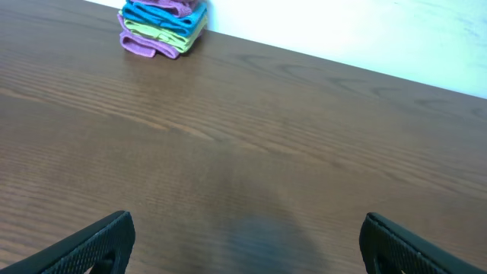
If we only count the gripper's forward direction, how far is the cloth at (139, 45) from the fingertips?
Around 39.5 cm to go.
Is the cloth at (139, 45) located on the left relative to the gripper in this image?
Yes.
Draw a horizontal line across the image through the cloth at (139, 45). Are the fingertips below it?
Yes.
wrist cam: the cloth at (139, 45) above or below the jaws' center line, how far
You need 2.7 cm up.
